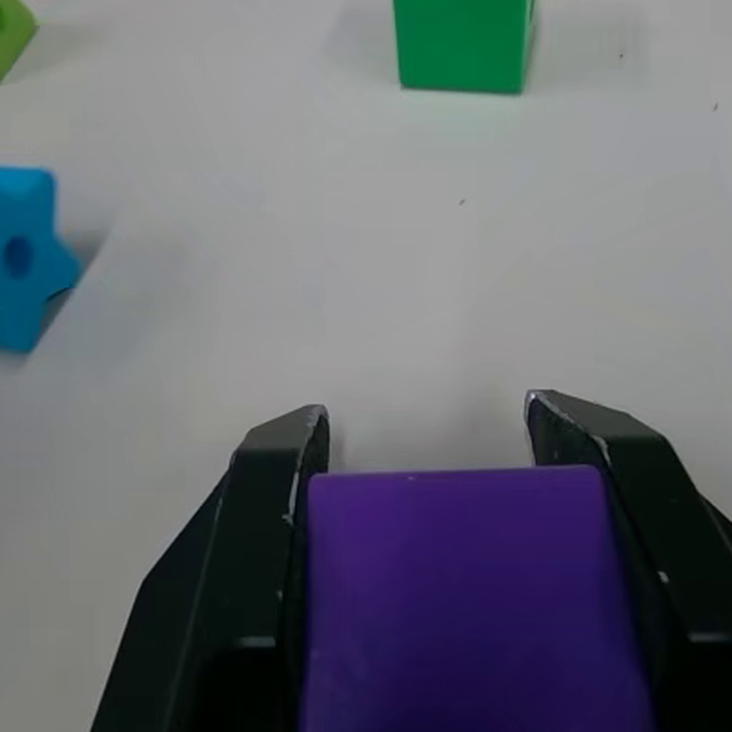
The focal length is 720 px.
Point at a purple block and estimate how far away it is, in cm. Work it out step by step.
Location: (476, 674)
Opposite edges: (306, 632), (632, 632)
Size in the image = 632 − 306 = 326 px
Actual size ≈ 2.9 cm
Depth = focal length × actual size / size in the image = 720 × 2.9 / 326 = 6.4 cm
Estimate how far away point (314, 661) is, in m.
0.062
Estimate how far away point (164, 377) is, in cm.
12.2
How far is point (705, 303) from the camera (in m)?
0.120
